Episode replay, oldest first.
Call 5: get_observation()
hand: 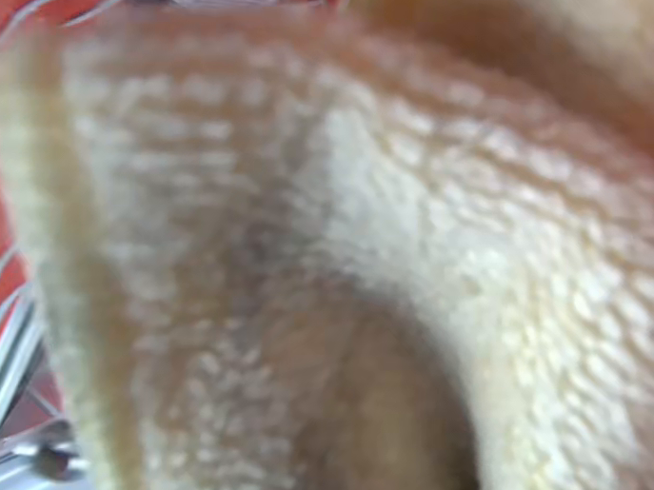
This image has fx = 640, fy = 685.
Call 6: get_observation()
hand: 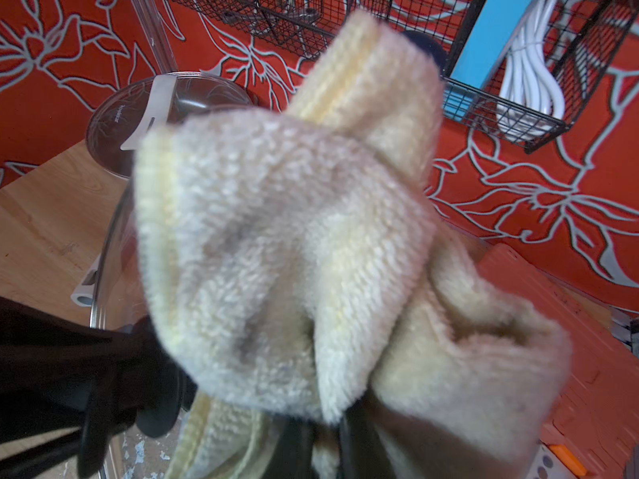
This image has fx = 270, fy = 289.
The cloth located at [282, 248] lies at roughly 6 cm from the camera.
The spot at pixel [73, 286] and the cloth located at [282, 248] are 57 cm apart.
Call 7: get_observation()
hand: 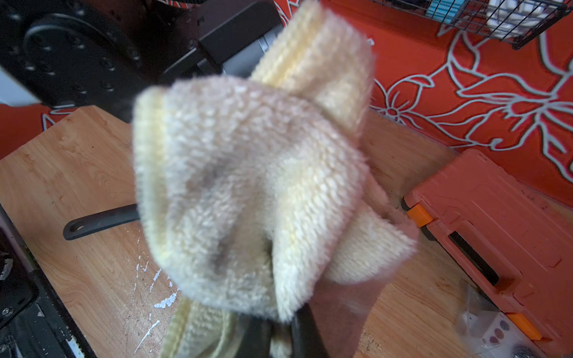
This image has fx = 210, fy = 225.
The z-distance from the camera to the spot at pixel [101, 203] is 44 cm.
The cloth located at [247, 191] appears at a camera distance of 6 cm.
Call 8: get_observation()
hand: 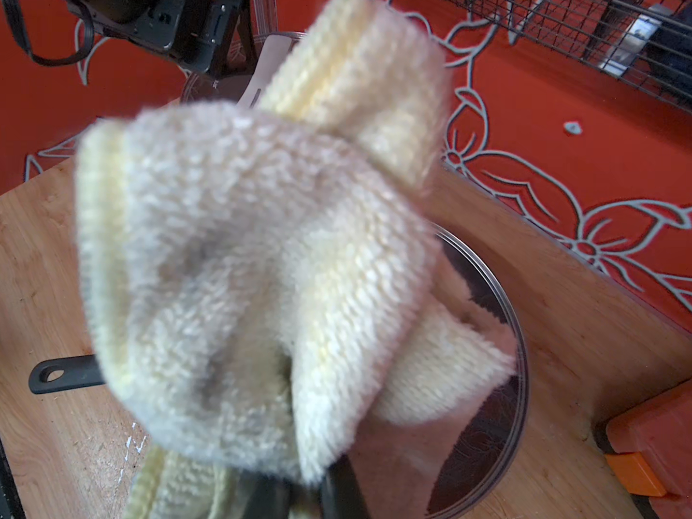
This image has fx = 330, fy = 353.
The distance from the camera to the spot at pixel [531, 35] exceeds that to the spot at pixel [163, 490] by 35 cm.
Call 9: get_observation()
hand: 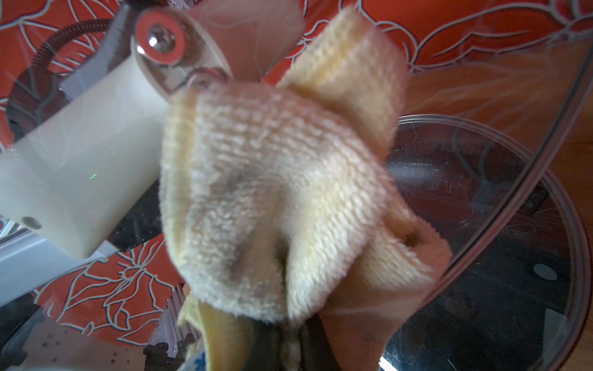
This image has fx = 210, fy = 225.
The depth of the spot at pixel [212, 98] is 5 cm.
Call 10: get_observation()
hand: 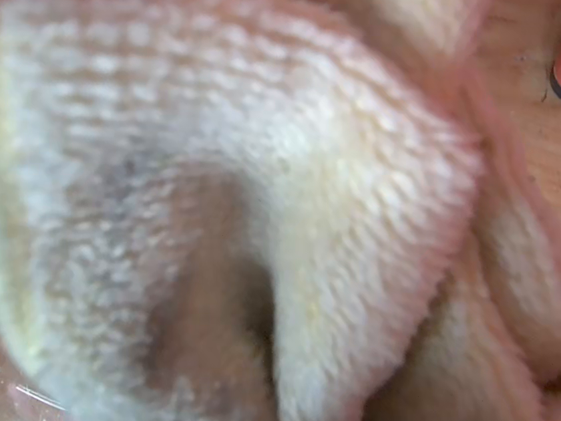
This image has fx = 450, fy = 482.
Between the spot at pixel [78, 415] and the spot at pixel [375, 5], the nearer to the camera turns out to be the spot at pixel [375, 5].
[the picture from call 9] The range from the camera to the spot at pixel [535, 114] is 28 cm.
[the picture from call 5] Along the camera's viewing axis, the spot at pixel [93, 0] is 73 cm out.
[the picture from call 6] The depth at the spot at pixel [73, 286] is 46 cm.
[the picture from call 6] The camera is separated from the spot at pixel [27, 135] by 59 cm.
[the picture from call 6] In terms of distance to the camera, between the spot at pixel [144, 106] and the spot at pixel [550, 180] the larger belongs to the spot at pixel [144, 106].
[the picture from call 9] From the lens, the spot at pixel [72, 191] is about 9 cm away.
